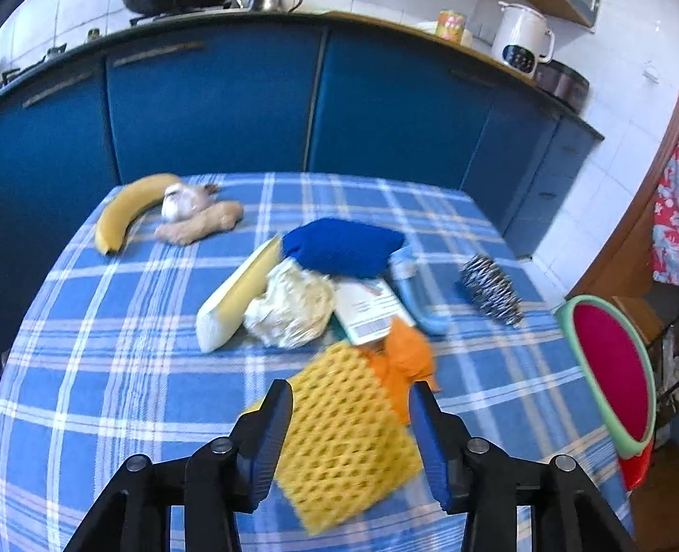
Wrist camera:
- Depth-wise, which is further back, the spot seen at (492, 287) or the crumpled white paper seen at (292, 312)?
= spot seen at (492, 287)
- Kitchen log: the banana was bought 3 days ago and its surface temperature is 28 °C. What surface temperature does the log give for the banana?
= 28 °C
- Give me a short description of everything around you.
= I'm in a kitchen, facing a table covered with a blue and white checked cloth. A pile of mixed things sits in the middle, including something crumpled and white, a blue cloth-like item and a yellow textured sheet, with a banana off to the left. Behind the table are blue cabinets with a few appliances on the counter, against white tiled walls.
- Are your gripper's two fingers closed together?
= No, they're apart.
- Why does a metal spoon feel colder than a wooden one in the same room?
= Metal conducts heat away from your hand faster than wood does.
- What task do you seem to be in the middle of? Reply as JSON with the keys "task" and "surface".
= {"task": "sorting or clearing a pile of mixed items", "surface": "table with a checked cloth"}
